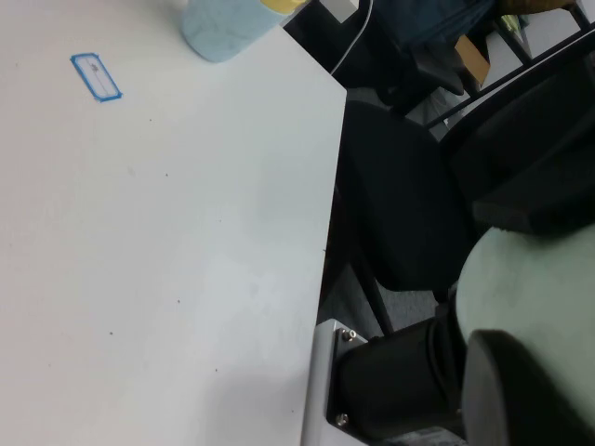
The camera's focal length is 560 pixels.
Q: Where in the image can you see a black chair?
A: (399, 215)
